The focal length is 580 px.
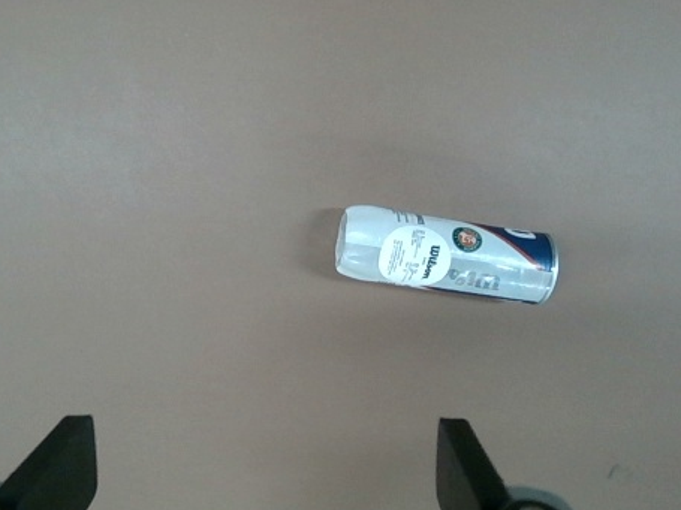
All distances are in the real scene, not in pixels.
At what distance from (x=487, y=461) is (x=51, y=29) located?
611 mm

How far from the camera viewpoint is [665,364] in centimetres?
68.8

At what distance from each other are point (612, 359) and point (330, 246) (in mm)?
348

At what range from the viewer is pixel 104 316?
605 millimetres

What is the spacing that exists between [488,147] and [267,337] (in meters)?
0.32

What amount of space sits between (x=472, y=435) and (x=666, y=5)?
0.67 meters

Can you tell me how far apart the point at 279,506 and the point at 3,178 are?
18.22 inches

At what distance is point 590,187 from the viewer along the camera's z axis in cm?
65.4

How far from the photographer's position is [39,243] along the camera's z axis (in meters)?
0.59

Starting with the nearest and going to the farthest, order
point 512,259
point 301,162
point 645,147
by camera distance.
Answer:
point 512,259, point 301,162, point 645,147

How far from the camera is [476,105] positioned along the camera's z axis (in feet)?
2.06

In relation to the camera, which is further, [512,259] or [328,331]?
[328,331]

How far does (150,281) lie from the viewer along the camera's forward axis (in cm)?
60.7

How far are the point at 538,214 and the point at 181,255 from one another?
0.39m

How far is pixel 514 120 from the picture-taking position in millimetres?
635

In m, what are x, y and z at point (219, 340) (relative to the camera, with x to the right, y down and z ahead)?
(-0.132, 0.092, 0.623)

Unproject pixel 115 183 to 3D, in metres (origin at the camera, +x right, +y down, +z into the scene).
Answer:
(-0.236, -0.075, 0.591)

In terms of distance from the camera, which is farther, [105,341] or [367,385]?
[367,385]

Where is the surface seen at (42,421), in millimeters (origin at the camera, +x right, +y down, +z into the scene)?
(-322, 180, 610)

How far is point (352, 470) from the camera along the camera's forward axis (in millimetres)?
658

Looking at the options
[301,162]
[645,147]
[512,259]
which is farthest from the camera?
[645,147]

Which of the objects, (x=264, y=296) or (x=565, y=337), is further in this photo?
(x=565, y=337)

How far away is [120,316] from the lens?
1.994 feet
